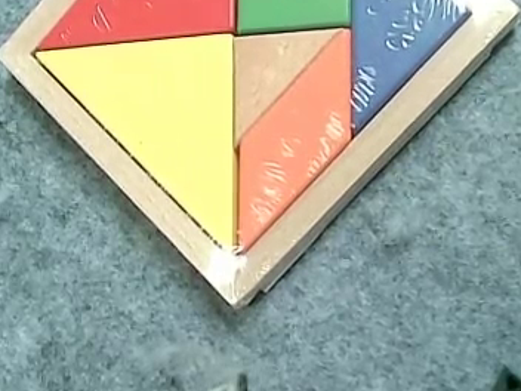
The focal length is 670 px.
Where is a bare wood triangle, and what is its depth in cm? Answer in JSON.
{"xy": [273, 73], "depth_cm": 22.5}
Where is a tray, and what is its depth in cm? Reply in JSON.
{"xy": [114, 154], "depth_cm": 23.5}
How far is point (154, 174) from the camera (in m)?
0.231
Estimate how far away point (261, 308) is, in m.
0.227
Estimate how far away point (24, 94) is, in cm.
25.5
